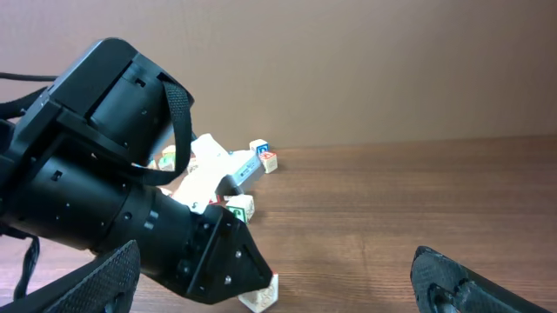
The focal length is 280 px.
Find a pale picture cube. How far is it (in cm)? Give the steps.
Location: (240, 205)
Opposite edges: (231, 198), (254, 212)
Span in the image = √((254 − 231)² + (212 − 198)²) = 27 px
Real span ≈ 4.0 cm
Depth = focal length × real span ÷ span in the image = 280 × 4.0 ÷ 27 = 41.5 cm
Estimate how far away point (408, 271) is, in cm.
30.7
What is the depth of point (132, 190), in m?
0.18
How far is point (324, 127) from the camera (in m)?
0.61
